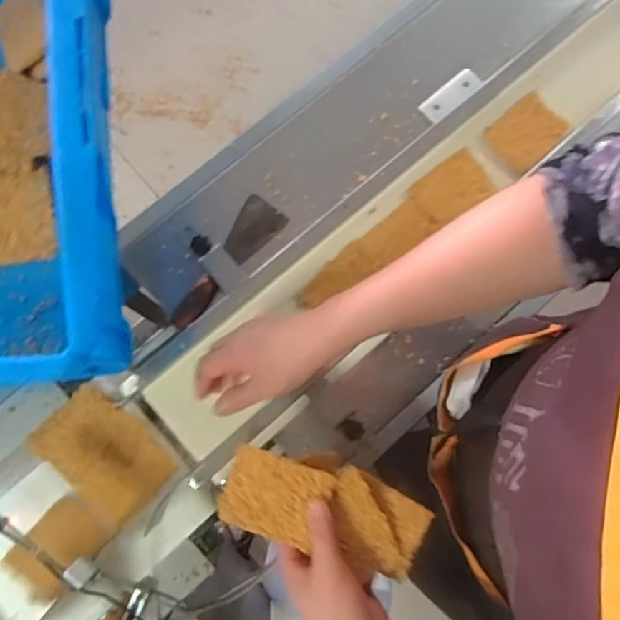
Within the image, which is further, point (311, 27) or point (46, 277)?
point (311, 27)

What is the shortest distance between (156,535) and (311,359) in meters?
0.29

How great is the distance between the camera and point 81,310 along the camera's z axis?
0.40m

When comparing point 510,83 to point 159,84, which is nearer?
point 510,83

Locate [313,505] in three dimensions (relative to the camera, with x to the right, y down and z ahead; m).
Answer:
(0.003, 0.165, 0.468)

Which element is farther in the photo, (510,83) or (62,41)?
(510,83)

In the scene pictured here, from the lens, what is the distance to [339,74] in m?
0.68

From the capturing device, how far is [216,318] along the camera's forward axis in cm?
61.2

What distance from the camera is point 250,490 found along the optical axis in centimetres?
47.7

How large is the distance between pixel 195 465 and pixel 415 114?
0.49m

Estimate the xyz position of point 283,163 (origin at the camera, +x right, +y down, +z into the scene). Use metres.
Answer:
(-0.032, -0.173, 0.651)

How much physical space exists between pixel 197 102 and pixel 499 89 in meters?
0.96

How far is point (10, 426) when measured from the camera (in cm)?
61.4

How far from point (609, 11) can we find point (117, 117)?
1115 mm

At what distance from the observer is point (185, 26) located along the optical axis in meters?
1.41

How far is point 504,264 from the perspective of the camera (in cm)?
41.8

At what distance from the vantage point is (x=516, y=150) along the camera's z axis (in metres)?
0.67

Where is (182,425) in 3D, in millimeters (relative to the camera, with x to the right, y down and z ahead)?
(-143, 129, 619)

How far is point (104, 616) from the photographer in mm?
587

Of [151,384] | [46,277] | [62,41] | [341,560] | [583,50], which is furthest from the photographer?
[583,50]

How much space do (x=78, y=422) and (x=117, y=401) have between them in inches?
1.84

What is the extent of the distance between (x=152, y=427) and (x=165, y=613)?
191 mm

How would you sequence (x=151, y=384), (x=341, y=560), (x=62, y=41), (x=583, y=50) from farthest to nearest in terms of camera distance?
(x=583, y=50)
(x=151, y=384)
(x=341, y=560)
(x=62, y=41)
